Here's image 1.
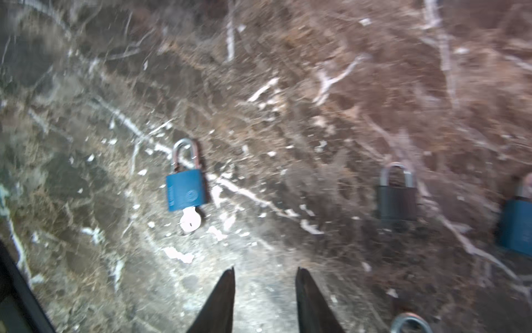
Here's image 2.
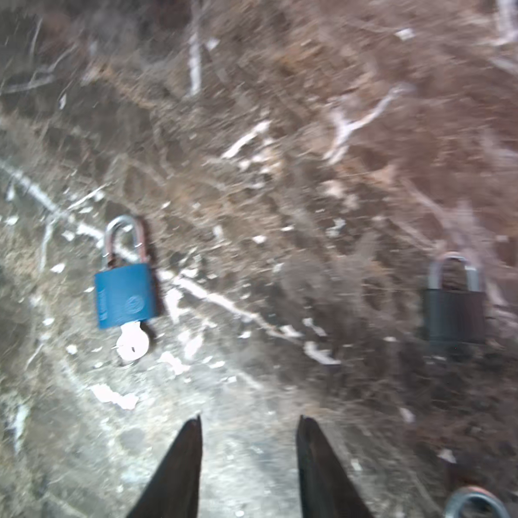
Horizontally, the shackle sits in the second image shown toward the right.
